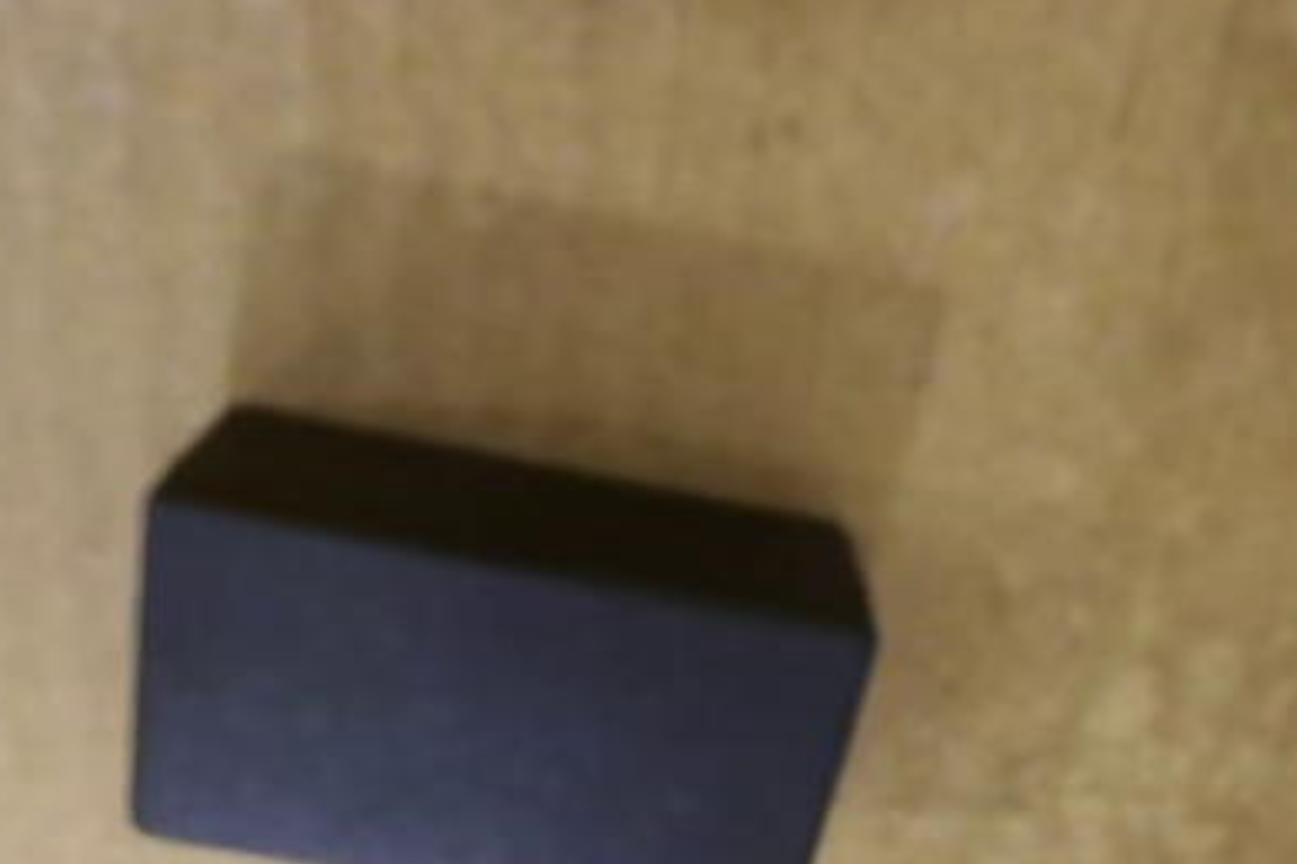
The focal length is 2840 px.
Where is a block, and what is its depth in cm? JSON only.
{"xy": [498, 675], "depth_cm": 13.4}
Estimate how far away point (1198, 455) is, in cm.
15.1
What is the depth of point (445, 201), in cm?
13.7
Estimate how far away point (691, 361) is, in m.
0.143
